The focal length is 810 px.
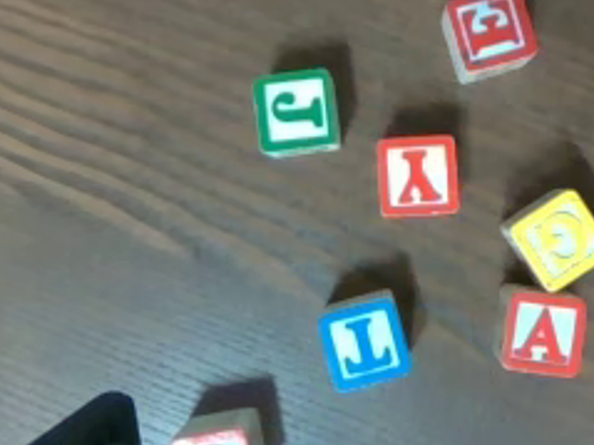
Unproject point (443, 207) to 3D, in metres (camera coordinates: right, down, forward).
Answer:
(0.057, -0.006, 0.308)

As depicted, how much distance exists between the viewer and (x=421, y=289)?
1.116 feet

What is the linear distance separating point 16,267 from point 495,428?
0.213 meters

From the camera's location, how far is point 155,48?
0.350 m

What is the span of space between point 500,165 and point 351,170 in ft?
0.207

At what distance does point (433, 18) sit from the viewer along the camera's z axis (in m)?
0.336

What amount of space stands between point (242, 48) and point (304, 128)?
0.056 meters

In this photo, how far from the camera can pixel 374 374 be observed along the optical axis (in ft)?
1.027

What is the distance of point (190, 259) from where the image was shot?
1.151 feet

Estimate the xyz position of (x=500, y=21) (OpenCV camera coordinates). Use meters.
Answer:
(0.080, -0.078, 0.303)

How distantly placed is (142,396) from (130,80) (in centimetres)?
13.3

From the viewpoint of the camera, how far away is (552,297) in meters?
0.305

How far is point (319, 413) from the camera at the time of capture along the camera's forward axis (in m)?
0.347

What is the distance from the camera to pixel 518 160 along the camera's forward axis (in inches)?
13.13

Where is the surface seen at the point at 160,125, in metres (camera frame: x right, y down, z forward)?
(-0.057, -0.042, 0.351)

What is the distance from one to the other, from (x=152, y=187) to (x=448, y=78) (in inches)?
5.26

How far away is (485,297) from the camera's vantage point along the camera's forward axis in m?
0.337

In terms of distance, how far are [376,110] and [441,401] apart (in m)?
0.125
